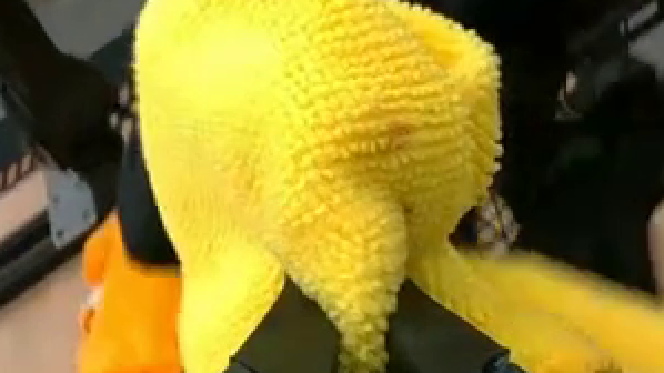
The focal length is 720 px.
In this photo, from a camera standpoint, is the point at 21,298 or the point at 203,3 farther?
the point at 21,298

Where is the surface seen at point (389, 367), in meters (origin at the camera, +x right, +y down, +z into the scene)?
(0.007, 0.021, 0.086)

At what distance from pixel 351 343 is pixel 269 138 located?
0.028 meters

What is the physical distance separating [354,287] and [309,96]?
25mm

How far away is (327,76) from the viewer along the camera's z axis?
9.3cm

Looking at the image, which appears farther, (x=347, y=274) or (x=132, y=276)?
(x=132, y=276)

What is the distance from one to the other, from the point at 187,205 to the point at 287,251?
28 millimetres

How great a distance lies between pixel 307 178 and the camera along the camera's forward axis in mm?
92

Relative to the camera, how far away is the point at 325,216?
92 millimetres

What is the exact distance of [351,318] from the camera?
0.088m

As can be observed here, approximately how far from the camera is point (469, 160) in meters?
0.103

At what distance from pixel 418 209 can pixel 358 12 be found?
28 mm

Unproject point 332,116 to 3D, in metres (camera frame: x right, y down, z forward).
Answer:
(0.000, -0.009, 0.091)

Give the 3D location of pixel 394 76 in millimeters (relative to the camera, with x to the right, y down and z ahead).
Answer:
(8, -14, 94)

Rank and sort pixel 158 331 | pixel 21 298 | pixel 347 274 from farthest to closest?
pixel 21 298
pixel 158 331
pixel 347 274

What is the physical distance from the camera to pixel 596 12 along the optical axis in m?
0.186

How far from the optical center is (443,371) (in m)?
0.073

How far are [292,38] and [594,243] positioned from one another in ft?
0.469

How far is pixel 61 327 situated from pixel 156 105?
22.85 inches

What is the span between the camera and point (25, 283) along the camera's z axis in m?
0.692

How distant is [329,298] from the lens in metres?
0.090

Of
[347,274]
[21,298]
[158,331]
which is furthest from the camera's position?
[21,298]

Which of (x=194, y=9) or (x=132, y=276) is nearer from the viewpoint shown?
(x=194, y=9)
